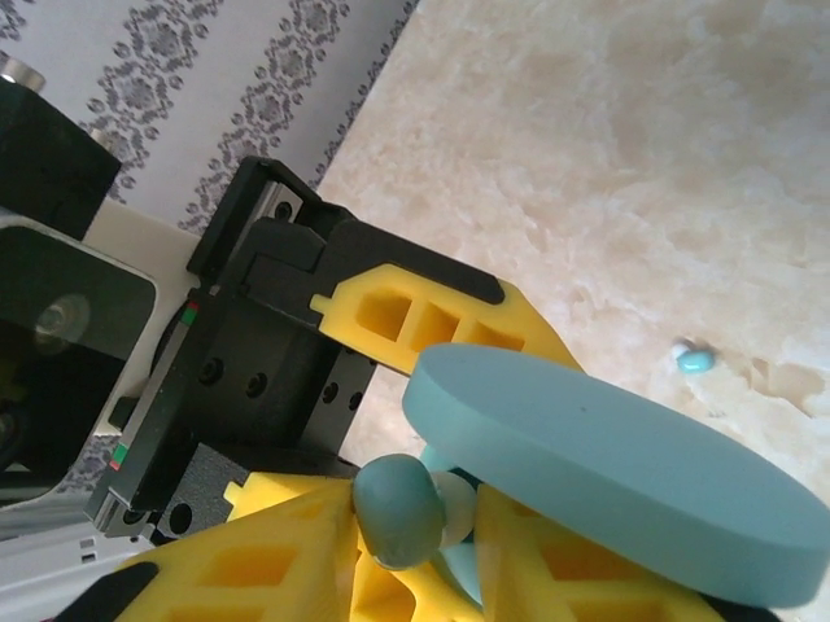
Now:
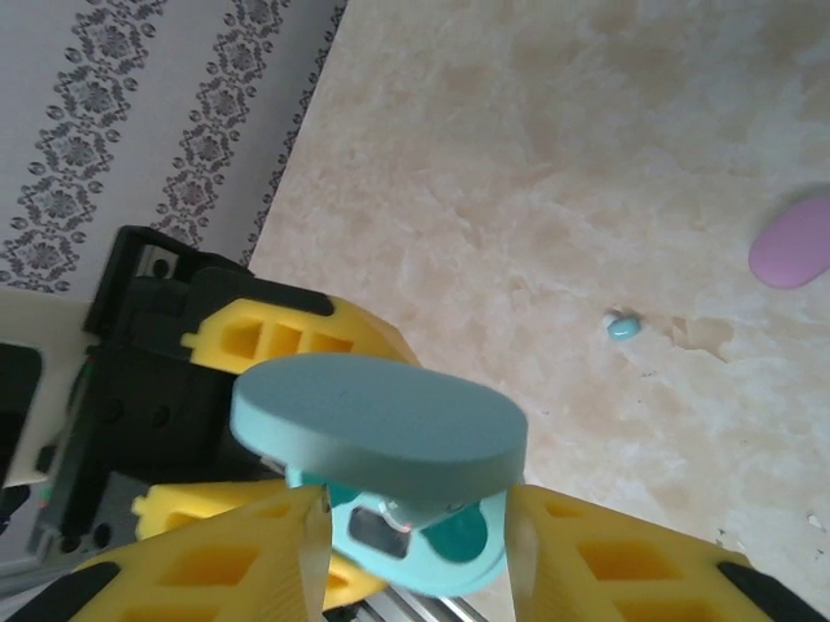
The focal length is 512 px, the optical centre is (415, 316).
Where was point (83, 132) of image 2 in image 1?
[147, 75]
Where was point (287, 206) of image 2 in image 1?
[341, 179]
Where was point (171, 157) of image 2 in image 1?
[231, 112]
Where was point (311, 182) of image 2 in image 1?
[370, 157]
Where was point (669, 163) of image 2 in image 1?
[775, 188]
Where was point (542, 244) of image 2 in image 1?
[614, 256]
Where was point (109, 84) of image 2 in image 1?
[180, 28]
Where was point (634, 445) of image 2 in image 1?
hidden
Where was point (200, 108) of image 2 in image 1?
[267, 65]
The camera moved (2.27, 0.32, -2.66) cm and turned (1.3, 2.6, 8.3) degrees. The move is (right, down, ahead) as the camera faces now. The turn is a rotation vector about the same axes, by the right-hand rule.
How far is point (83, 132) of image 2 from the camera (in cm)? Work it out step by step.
Match in image 1: (147, 75)
Lens distortion: small
With the camera's turn undone = (147, 75) rotated by (-1.3, -2.6, -8.3) degrees = (87, 126)
Disparity in y = 126 - 132 = -6 px, too small to triangulate
Estimated depth: about 54.1 cm
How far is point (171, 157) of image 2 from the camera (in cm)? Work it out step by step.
Match in image 1: (231, 112)
Lens distortion: small
With the camera's turn undone = (231, 112) rotated by (-1.3, -2.6, -8.3) degrees = (179, 152)
Disparity in x = 179 - 171 = 8 px, too small to triangulate
Estimated depth: about 61.6 cm
